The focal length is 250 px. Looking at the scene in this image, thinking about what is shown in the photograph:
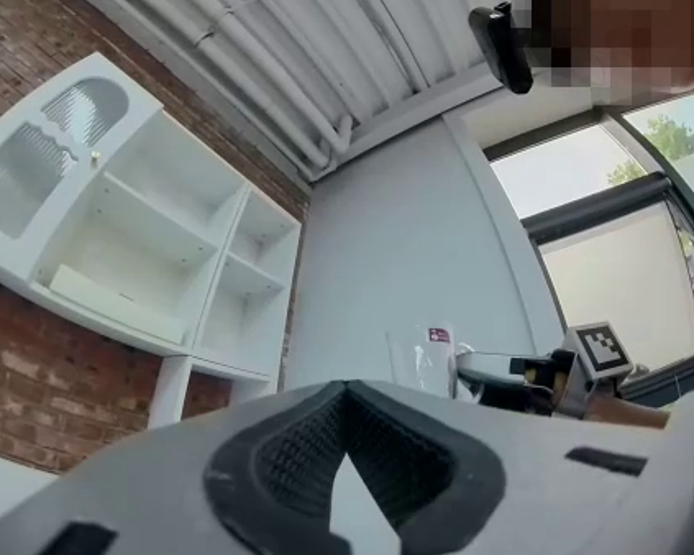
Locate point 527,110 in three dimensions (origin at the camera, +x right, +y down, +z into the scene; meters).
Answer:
(1.184, -1.058, 1.205)

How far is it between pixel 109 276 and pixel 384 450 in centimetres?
89.4

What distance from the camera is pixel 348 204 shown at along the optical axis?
4.904ft

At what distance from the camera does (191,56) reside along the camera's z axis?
85.6cm

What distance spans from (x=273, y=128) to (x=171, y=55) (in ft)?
2.376

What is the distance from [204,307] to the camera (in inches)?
24.33

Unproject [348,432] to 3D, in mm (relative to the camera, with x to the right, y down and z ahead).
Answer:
(1, 70, 102)

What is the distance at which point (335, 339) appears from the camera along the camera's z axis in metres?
1.114

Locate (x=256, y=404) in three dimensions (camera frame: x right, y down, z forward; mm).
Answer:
(-34, 50, 87)

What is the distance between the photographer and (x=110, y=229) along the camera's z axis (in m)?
0.598

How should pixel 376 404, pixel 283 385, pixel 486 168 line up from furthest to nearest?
1. pixel 283 385
2. pixel 486 168
3. pixel 376 404

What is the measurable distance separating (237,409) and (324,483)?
0.048 metres

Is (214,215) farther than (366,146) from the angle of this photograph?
No

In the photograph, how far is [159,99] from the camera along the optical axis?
85.4cm

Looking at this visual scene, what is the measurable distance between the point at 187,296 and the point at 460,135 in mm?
1502

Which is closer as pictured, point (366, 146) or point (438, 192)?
point (438, 192)

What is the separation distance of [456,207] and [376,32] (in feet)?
3.877

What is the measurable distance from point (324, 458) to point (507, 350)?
828 mm

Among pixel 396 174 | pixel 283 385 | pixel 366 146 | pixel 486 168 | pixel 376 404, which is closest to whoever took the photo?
pixel 376 404

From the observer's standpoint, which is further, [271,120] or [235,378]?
[271,120]

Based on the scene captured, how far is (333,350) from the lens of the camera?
109.1 cm

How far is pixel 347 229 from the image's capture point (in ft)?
4.601

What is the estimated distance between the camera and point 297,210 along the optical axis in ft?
5.286
